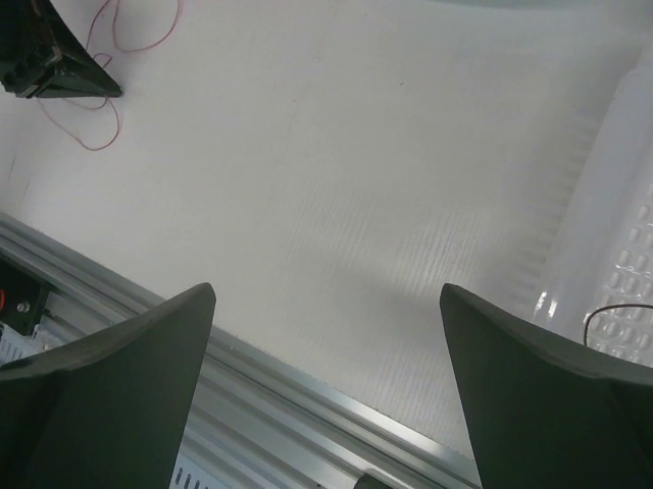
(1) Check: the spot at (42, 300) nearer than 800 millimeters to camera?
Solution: Yes
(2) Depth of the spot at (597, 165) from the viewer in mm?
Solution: About 277 millimeters
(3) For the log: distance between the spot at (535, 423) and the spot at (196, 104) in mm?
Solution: About 417 millimeters
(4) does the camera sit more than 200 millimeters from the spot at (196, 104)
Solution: Yes
